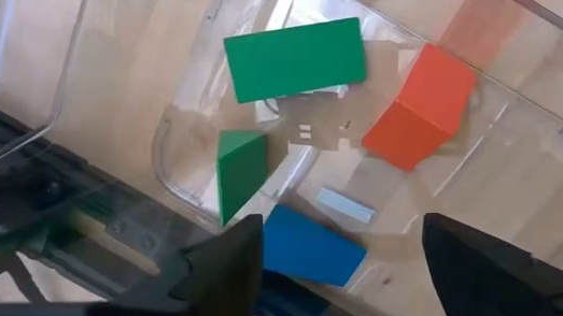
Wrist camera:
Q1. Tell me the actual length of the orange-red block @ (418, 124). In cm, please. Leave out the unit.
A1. 6.0

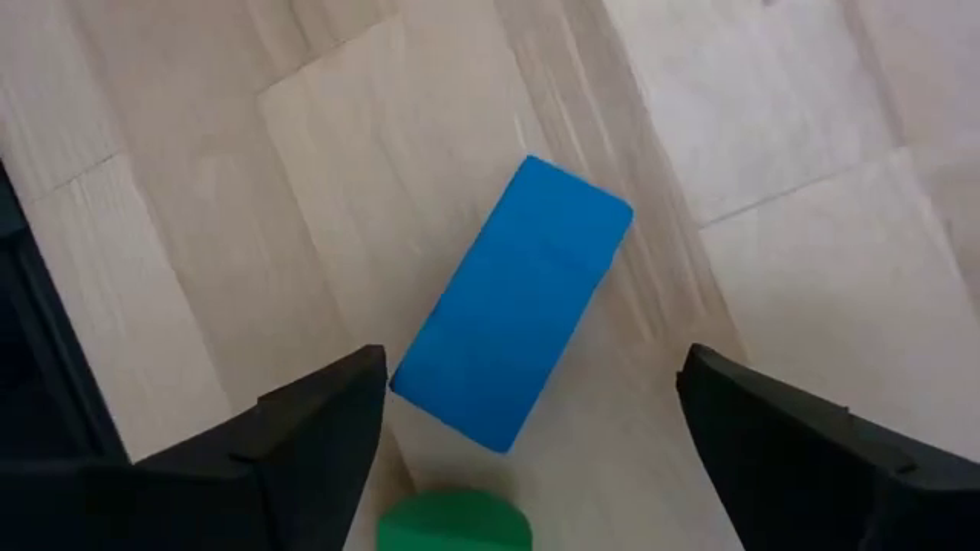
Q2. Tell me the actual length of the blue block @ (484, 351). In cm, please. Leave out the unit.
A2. 6.1

